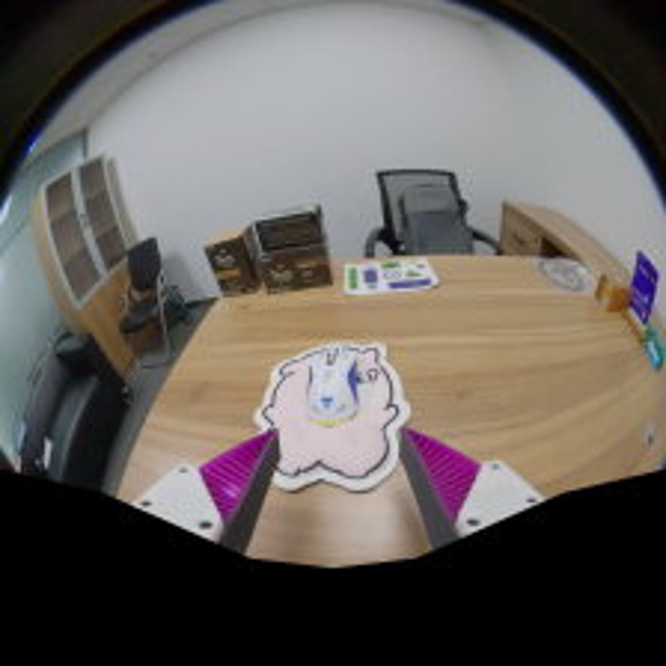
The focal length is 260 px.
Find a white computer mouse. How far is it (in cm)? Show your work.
Location: (331, 388)
Endpoints: (307, 386), (355, 386)
Span in the image = 355 - 307 = 48 px
True span ≈ 5.8 cm
Distance = focal length × true span / span in the image = 260 × 5.8 / 48 = 31.4 cm
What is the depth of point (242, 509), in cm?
8.0
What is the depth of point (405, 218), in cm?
105.7
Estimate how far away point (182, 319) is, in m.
2.07
